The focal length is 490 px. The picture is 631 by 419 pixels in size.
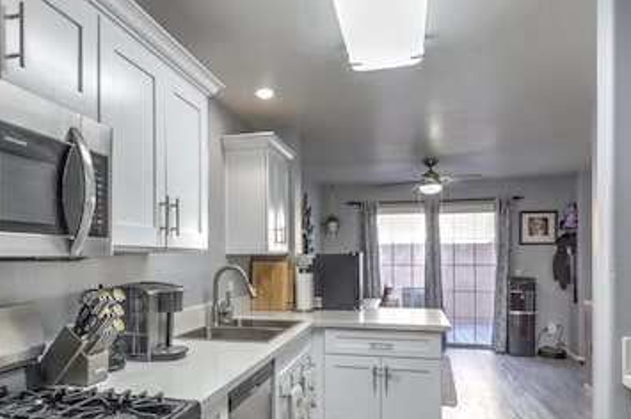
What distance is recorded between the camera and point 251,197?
11.1 ft

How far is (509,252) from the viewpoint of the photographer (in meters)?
7.26

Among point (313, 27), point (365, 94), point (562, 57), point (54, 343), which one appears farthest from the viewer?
point (365, 94)

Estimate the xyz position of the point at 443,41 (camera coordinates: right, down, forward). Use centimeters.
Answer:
(62, -82, 256)

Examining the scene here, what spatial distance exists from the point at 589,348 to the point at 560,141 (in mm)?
2304

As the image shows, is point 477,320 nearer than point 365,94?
No

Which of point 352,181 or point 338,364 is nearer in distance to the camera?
point 338,364

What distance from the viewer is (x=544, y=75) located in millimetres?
3102

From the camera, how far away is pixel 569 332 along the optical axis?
22.8 ft

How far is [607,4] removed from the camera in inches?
76.0

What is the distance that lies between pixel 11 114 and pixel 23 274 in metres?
0.69

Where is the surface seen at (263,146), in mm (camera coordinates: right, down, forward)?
(-370, -428, 3394)

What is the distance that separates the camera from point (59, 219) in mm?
1234

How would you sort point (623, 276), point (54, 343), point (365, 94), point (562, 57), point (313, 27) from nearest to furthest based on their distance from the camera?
point (54, 343), point (623, 276), point (313, 27), point (562, 57), point (365, 94)

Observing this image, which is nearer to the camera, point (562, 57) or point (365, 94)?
point (562, 57)

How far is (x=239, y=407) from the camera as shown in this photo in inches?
71.3

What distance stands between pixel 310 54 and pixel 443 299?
18.5 ft

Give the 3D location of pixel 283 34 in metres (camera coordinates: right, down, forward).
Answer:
(-0.16, -0.82, 2.38)

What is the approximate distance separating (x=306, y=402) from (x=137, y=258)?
4.36 ft

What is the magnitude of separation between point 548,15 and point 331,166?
3841 mm

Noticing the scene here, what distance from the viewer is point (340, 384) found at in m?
3.24

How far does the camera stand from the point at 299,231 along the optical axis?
4.45 meters

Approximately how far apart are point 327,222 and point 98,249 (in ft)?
21.0
